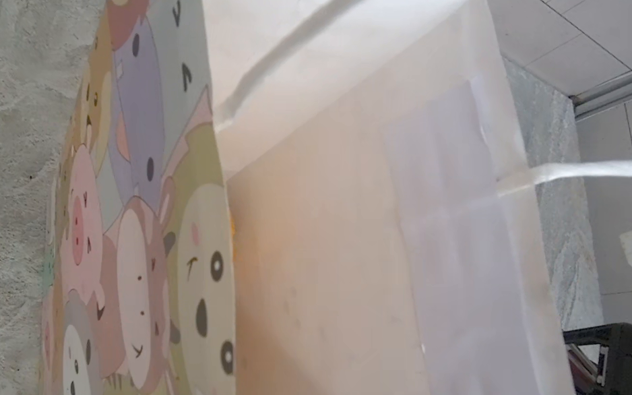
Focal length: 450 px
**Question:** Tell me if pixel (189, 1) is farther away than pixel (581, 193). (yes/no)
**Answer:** No

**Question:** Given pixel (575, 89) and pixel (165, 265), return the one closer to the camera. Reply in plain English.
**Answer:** The nearer one is pixel (165, 265).

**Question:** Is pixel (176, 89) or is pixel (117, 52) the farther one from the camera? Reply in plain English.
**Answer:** Pixel (117, 52), it's more distant.

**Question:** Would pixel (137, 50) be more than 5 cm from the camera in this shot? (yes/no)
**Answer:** Yes

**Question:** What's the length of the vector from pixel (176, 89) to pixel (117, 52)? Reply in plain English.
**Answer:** It comes to 4.1 cm.

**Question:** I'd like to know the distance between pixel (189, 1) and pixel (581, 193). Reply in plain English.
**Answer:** approx 90.3 cm

